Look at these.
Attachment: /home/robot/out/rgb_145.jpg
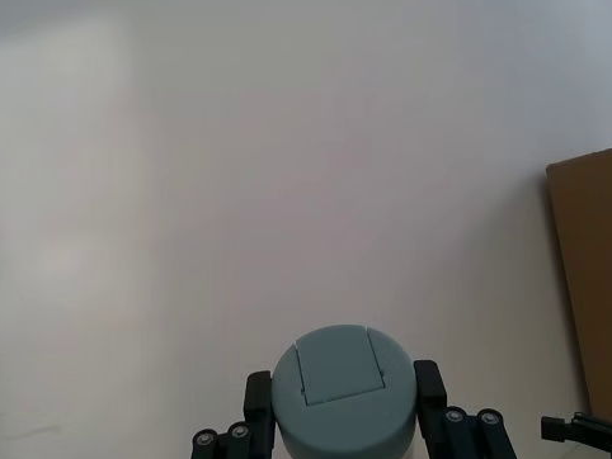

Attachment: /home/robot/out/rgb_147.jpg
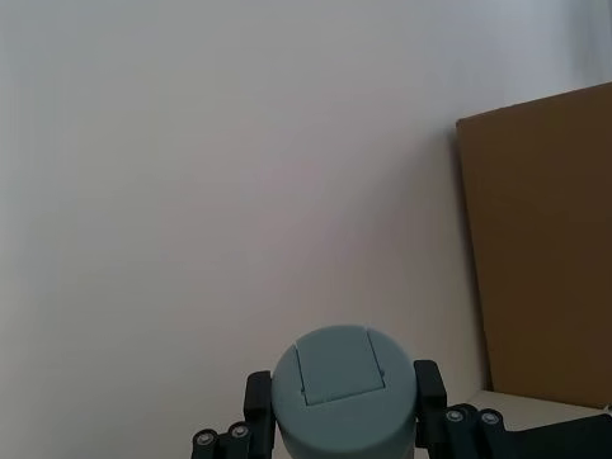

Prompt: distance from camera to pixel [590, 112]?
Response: The camera sees pixel [590, 112] at a depth of 73.6 cm.

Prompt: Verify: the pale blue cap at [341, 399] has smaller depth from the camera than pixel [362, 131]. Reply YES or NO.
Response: YES

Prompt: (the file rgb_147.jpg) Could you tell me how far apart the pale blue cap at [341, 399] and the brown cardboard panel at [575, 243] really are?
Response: Taking depth into account, the pale blue cap at [341, 399] and the brown cardboard panel at [575, 243] are 73.2 cm apart.

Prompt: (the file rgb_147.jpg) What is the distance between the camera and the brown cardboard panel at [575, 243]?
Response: Along the camera's viewing axis, the brown cardboard panel at [575, 243] is 77.6 cm out.

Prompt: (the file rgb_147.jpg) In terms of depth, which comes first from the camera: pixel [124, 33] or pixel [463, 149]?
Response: Depth-wise, of pixel [124, 33] and pixel [463, 149], the nearer is pixel [124, 33].

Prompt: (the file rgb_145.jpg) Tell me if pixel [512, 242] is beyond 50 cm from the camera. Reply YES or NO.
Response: YES

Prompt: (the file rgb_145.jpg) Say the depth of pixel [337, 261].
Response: From the lens, pixel [337, 261] is about 63.0 cm away.

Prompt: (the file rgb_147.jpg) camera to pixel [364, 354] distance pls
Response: In camera coordinates, pixel [364, 354] has a depth of 18.4 cm.

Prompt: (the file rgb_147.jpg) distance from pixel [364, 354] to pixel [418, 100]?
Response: The real-world distance between pixel [364, 354] and pixel [418, 100] is approximately 73.4 cm.

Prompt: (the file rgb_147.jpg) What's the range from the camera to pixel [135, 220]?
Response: The distance between the lens and pixel [135, 220] is 50.1 cm.

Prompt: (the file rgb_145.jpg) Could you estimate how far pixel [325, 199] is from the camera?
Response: Pixel [325, 199] lies at roughly 63.0 cm from the camera.

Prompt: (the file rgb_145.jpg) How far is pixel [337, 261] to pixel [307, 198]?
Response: A string stretched from pixel [337, 261] to pixel [307, 198] would measure 8.8 cm.

